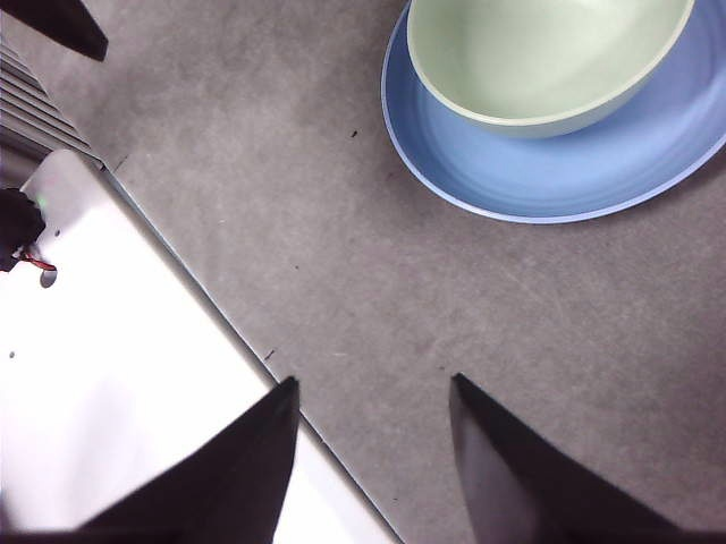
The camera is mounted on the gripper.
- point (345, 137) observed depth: 13.7 inches
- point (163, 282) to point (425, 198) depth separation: 2.3 inches
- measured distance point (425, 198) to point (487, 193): 1.6 inches
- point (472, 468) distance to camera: 4.0 inches
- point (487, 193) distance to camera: 11.6 inches
